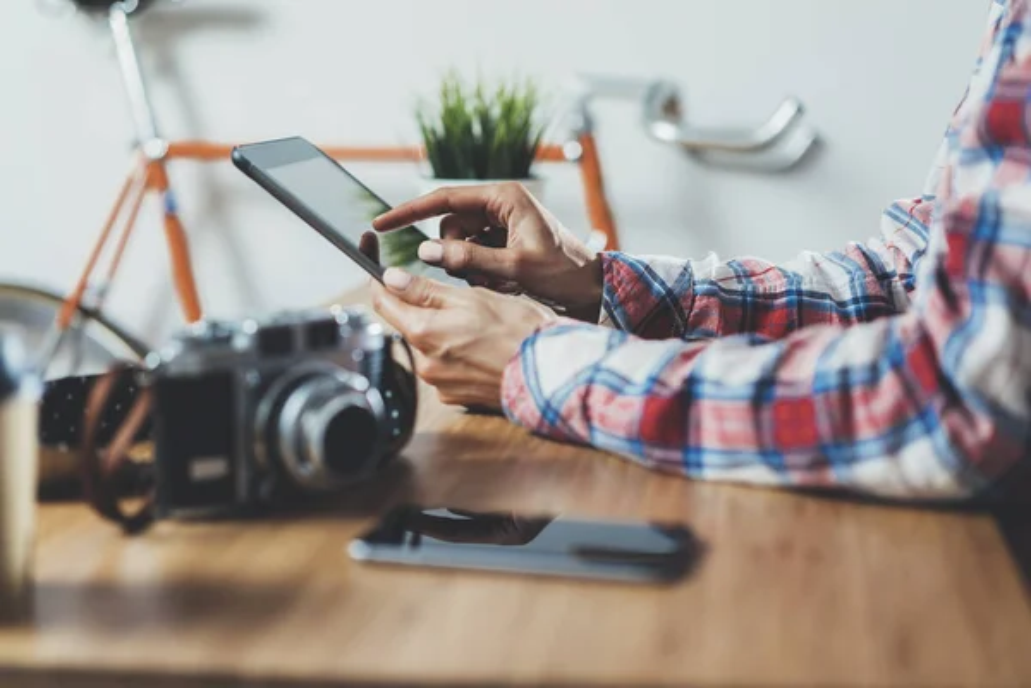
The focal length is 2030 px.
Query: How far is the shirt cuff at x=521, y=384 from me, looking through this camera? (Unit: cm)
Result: Approx. 106.6 centimeters.
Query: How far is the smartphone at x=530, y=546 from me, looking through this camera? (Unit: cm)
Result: Approx. 89.9 centimeters.
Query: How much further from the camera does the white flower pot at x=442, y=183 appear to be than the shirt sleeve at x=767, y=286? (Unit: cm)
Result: Approx. 41.4 centimeters.
